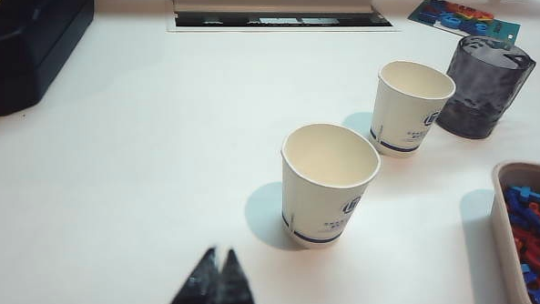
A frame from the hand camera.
[request] Lateral shift needed to align the end effector with the paper cup at (330, 163)?
[reply] 2.7 inches to the right
[request] What distance along the pointing axis separates the jaws from the dark mug?
[reply] 13.2 inches
[request] What is the remaining forward travel for the fingers to reach the paper cup at (330, 163)?
[reply] 8.8 inches
[request] How far to the left or right of where the gripper is pointing is the dark mug?
[reply] 9.8 inches to the right
